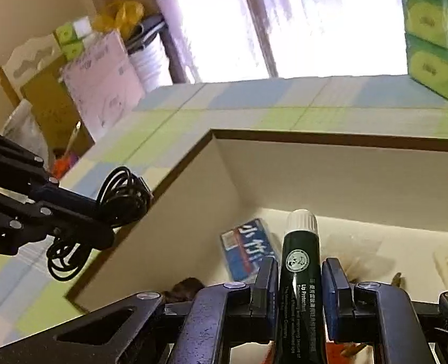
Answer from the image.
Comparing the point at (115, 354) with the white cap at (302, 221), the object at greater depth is the white cap at (302, 221).
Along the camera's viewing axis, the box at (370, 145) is 0.340m out.
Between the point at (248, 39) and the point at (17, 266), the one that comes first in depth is the point at (17, 266).
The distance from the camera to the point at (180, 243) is 0.423m.
